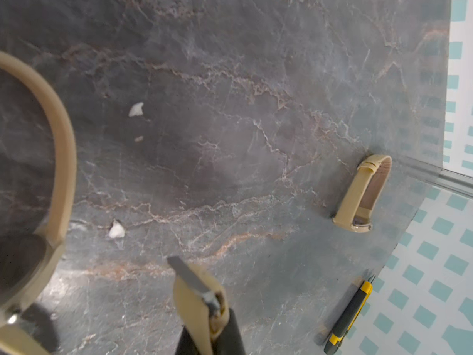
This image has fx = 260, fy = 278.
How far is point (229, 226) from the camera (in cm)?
17.7
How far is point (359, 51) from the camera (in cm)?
19.4
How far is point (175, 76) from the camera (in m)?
0.114
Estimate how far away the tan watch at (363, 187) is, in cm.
26.0
